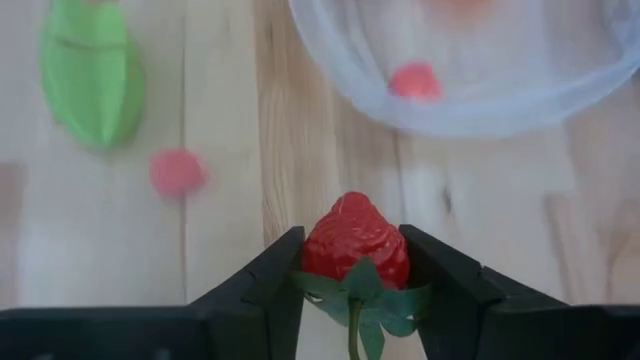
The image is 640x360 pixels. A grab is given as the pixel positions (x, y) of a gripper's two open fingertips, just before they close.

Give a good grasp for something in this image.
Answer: [[166, 213], [202, 139]]

